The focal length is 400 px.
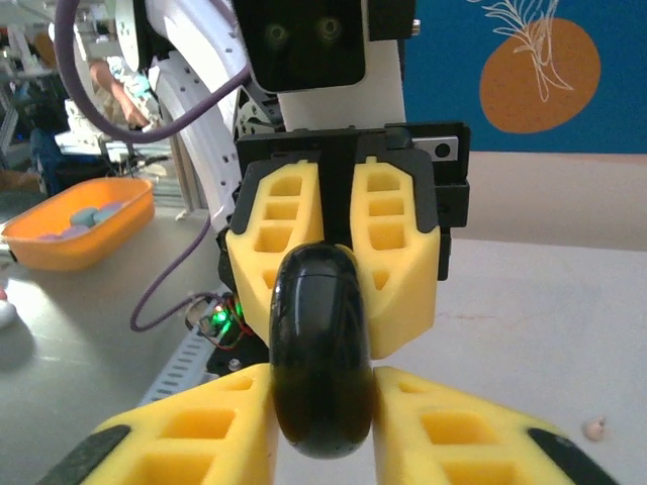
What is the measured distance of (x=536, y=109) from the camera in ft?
1.955

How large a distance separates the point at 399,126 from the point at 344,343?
103 millimetres

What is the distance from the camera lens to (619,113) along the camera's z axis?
575mm

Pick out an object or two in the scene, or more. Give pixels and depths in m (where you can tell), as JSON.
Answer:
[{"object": "orange tray", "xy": [76, 227]}, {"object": "tiny pale earbud", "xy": [596, 428], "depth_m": 0.347}]

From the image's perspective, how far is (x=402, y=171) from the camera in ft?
0.426

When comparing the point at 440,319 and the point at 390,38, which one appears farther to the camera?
the point at 440,319

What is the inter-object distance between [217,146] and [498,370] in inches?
14.92

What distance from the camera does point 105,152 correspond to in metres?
1.167

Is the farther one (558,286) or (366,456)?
(558,286)

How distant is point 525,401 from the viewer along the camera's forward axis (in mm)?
385

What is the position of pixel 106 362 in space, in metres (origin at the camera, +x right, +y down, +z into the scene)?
(-0.249, 0.139, 0.457)

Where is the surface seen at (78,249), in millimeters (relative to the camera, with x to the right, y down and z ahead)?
(-366, 10, 594)

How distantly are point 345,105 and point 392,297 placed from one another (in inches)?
3.74

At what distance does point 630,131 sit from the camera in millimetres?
585

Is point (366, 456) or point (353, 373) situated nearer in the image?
point (353, 373)

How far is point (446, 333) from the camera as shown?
0.471 metres

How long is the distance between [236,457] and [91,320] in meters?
0.553

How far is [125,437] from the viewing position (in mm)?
61
